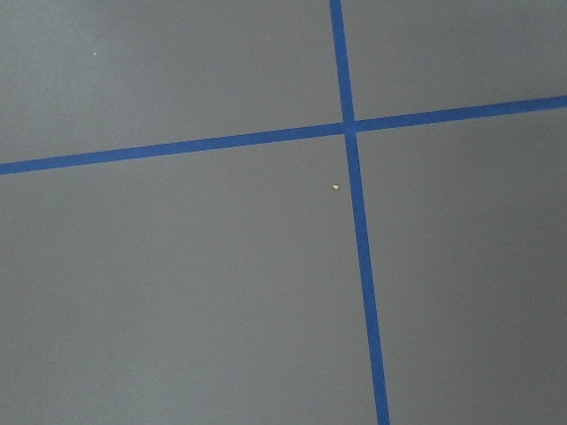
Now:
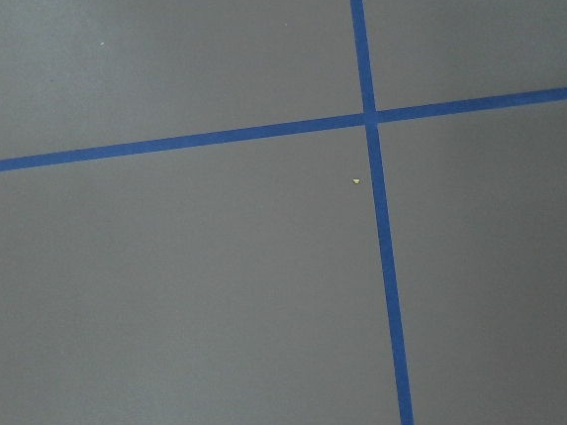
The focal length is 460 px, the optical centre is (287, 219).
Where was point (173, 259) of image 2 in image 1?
[162, 260]
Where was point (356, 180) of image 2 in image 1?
[336, 186]
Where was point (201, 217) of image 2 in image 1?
[188, 220]
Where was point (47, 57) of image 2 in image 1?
[43, 67]
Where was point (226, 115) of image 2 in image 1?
[212, 123]
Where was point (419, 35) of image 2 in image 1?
[396, 48]
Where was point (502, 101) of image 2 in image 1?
[474, 112]
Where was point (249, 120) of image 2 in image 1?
[235, 128]
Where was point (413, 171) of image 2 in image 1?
[389, 178]
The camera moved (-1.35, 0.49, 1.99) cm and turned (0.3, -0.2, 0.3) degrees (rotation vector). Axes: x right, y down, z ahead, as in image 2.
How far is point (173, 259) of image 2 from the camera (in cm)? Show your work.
Match in image 1: (162, 260)
Lens distortion: small
With the camera's turn undone = (162, 260) rotated by (-0.3, 0.2, -0.3) degrees = (164, 263)
Disparity in x = 164 - 173 = -9 px, too small to triangulate
Depth ≈ 38.2 cm
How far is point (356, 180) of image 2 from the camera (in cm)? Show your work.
Match in image 1: (336, 186)
Lens distortion: small
With the camera's turn undone = (336, 186) rotated by (-0.3, 0.2, -0.3) degrees = (337, 188)
Disparity in x = 337 - 356 = -19 px
Pixels from centre = 337 - 287 = 50 px
Depth = (focal length · move right - pixels from centre · move ahead) / disparity = (460 · (-1.35) - 50 · 1.99) / (-19) = (-621 - 99.5) / (-19) = -720.5 / (-19) = 37.9 cm
